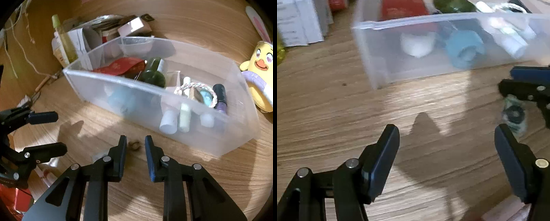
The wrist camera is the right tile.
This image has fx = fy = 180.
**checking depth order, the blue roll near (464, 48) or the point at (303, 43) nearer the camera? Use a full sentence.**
Of the point at (303, 43) and the blue roll near (464, 48), the one nearer the lens is the blue roll near (464, 48).

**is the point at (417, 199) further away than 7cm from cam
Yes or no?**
Yes

